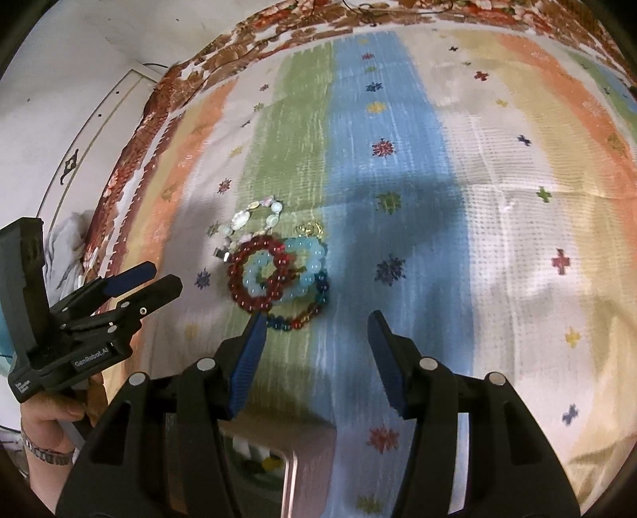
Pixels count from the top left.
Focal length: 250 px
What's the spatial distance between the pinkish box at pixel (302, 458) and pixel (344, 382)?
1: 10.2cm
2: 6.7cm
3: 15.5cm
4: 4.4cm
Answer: 2: 6.7cm
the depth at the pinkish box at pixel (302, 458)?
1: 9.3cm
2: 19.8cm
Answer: 1: 9.3cm
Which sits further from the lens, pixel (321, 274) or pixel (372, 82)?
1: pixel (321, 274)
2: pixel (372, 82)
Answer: 2: pixel (372, 82)
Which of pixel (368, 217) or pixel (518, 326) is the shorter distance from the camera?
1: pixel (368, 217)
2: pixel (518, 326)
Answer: 2: pixel (518, 326)
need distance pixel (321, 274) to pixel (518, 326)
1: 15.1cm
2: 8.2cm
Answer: 1: 15.1cm
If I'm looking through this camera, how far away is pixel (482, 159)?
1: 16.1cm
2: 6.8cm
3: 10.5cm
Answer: 1: 16.1cm
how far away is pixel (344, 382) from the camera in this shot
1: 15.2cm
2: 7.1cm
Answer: 1: 15.2cm
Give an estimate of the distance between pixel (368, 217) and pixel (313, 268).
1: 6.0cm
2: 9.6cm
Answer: 1: 6.0cm
